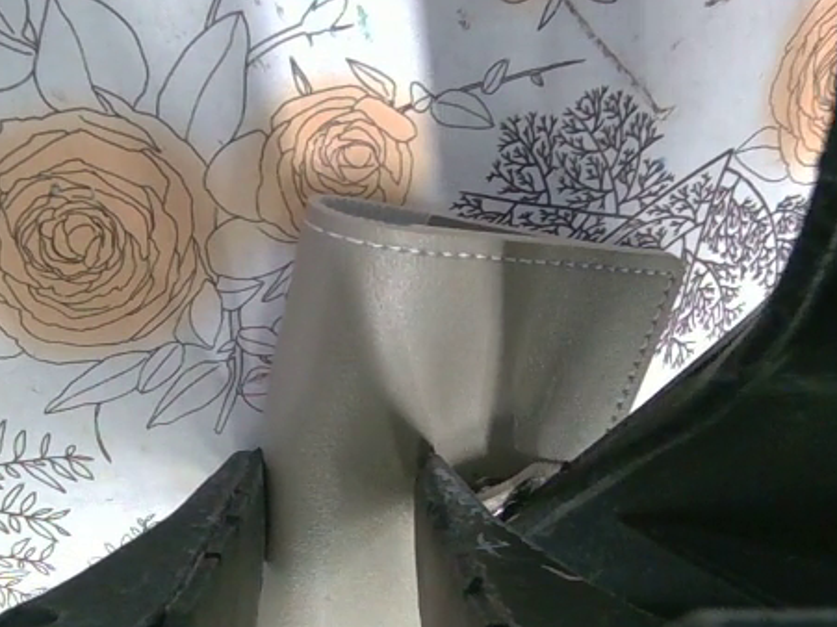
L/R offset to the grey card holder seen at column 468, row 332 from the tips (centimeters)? right 2.2 centimeters
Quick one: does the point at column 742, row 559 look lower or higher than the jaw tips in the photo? lower
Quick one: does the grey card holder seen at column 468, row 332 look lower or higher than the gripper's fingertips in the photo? higher
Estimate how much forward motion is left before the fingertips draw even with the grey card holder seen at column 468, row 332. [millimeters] about 9 millimeters
